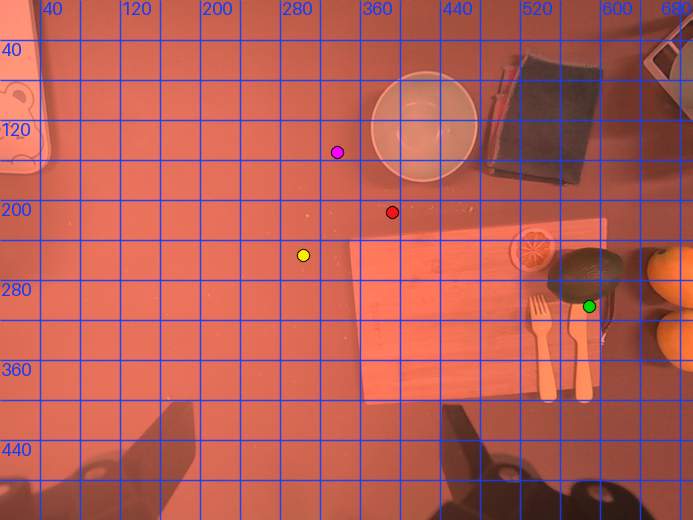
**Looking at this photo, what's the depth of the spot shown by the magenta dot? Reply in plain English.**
It's 52.7 cm away.

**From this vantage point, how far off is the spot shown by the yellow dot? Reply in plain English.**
55.7 cm.

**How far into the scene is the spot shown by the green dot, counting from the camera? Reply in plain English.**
It's about 54.7 cm away.

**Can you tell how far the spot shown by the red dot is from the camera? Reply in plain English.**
54.2 cm or so.

